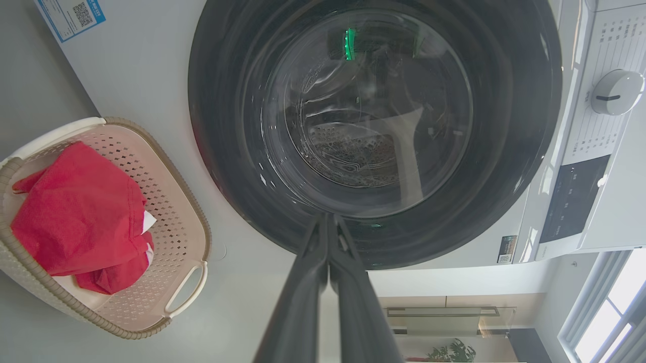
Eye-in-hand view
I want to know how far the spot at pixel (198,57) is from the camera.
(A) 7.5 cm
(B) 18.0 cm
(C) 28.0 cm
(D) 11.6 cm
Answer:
C
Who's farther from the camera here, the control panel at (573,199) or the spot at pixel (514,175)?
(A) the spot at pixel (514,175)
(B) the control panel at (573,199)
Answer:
B
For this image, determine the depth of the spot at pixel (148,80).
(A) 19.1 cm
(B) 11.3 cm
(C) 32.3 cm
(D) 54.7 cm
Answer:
C
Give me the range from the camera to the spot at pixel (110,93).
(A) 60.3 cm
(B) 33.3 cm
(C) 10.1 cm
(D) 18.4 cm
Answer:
B
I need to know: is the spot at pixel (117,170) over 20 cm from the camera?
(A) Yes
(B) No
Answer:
A
